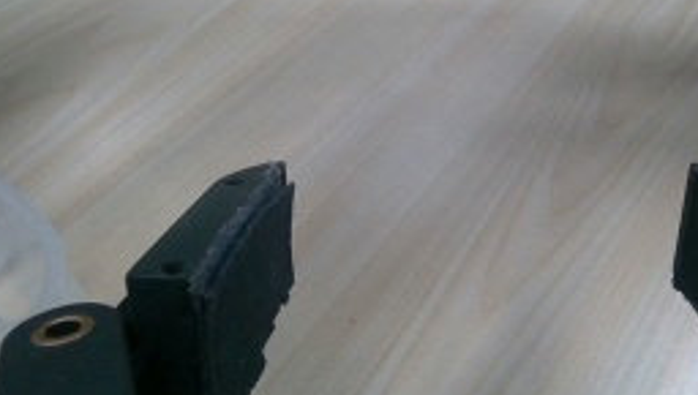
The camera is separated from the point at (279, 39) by 9.3 inches.
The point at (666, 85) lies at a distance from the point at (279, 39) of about 5.9 inches.
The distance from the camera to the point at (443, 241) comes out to 7.1 inches.
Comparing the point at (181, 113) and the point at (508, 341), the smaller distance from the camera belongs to the point at (508, 341).
